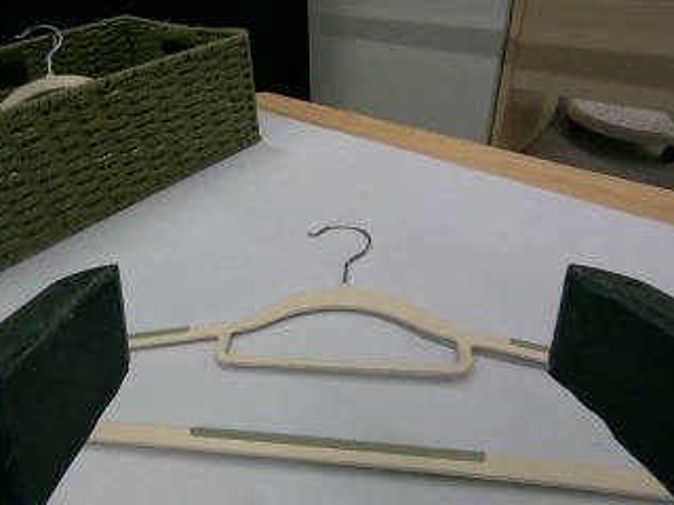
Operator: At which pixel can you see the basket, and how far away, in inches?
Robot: (62, 116), 14 in
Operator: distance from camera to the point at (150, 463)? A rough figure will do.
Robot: 9 in.
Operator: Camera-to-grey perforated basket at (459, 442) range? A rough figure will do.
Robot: I don't see a grey perforated basket.
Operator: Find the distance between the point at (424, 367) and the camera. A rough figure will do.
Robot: Estimated at 10 in.
